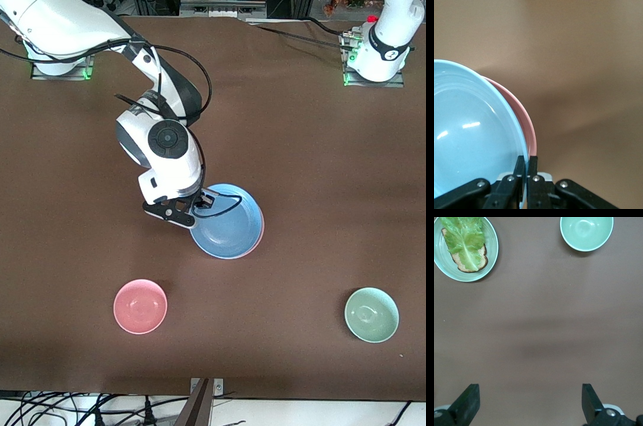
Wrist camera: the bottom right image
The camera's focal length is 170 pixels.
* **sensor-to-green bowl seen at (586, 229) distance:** 48.2 centimetres
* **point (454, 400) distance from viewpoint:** 62.6 centimetres
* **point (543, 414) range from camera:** 61.5 centimetres
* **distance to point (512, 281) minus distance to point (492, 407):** -9.3 centimetres
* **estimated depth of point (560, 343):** 55.7 centimetres
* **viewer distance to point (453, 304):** 55.6 centimetres
